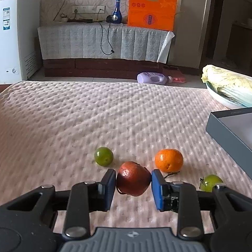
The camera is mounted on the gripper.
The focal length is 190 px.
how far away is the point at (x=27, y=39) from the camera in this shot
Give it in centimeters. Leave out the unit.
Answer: 152.4
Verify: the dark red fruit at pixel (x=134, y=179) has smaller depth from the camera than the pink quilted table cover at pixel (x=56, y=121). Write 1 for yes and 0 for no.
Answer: 1
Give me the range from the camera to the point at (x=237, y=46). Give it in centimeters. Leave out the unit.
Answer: 284.1
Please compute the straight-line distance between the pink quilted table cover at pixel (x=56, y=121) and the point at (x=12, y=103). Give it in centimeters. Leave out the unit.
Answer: 15.1
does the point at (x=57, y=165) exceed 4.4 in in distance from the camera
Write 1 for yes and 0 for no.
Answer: 1
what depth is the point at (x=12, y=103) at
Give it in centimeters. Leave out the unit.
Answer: 40.4
